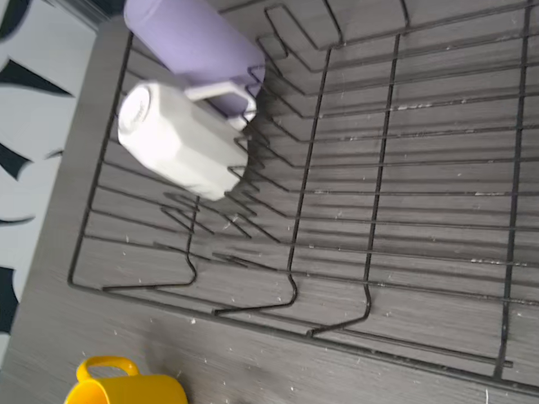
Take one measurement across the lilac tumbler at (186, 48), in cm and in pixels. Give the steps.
True span ≈ 6.8 cm
Opposite edges: (169, 69), (218, 13)
Span in the image = √((218 − 169)² + (69 − 13)²) = 74 px
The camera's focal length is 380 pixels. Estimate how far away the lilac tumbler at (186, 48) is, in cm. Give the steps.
Depth = focal length × true span / span in the image = 380 × 6.8 / 74 = 34.9 cm
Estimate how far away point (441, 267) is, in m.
0.315
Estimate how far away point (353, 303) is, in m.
0.344
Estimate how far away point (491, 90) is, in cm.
32.6
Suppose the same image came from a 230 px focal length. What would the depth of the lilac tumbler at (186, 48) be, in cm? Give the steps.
Depth = focal length × true span / span in the image = 230 × 6.8 / 74 = 21.1 cm
